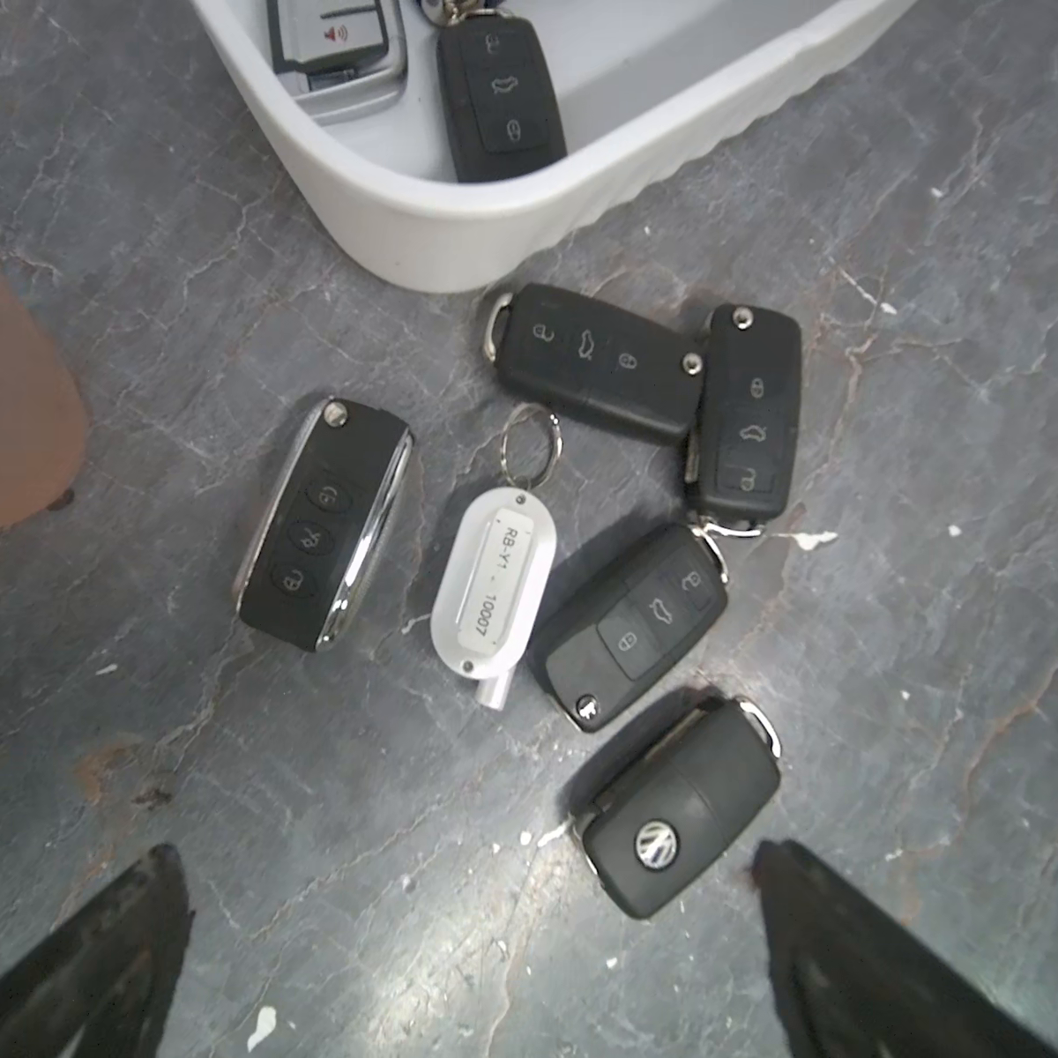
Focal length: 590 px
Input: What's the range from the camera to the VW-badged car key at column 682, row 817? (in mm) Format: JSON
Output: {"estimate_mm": 172}
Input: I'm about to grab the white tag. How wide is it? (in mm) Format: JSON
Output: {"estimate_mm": 30}
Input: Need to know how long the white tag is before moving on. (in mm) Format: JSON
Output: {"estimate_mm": 55}
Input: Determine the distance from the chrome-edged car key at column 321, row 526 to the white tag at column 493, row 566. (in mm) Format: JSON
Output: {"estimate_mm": 50}
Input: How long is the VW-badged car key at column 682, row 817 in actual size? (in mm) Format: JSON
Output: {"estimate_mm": 69}
